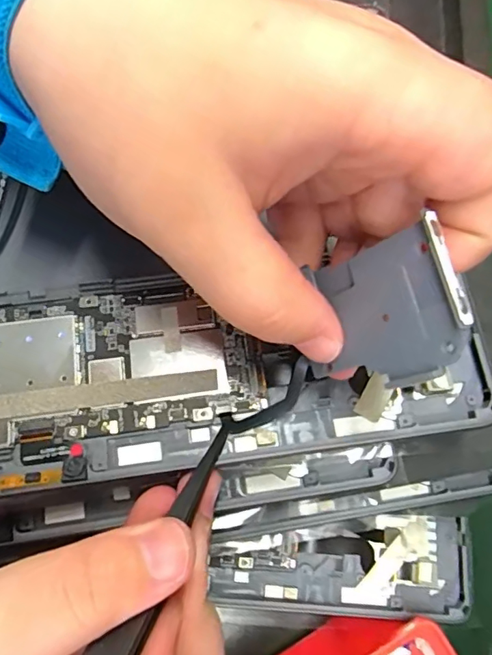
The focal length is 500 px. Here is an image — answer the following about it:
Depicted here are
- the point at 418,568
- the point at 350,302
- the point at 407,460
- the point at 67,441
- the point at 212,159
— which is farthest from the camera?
the point at 418,568

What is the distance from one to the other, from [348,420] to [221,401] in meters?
0.040

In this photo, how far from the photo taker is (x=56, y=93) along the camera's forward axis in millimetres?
99

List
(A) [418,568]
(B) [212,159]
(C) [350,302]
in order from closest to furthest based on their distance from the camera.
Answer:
(B) [212,159] < (C) [350,302] < (A) [418,568]

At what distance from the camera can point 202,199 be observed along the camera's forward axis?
0.099 metres

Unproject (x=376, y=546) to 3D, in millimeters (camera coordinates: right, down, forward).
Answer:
(54, 91, 208)

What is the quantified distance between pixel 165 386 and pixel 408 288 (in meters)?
0.080

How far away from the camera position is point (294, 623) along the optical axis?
0.195 meters

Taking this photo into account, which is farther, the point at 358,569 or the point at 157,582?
the point at 358,569

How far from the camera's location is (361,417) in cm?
15.5

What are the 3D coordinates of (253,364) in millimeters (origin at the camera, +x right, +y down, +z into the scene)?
(2, 12, 158)

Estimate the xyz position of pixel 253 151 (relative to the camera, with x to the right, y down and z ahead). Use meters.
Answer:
(0.001, -0.034, 0.095)

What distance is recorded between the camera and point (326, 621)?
197 mm

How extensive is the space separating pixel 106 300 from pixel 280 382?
63 mm

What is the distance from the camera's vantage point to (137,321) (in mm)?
162

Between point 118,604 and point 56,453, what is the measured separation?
0.187 ft

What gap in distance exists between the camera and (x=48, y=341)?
0.516ft

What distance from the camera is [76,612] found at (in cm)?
9.9

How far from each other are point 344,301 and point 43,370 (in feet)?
0.308

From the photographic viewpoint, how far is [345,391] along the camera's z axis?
6.17 inches

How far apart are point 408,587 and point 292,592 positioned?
0.048 m

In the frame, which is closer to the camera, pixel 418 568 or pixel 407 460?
pixel 407 460

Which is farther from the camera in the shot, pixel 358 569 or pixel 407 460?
pixel 358 569
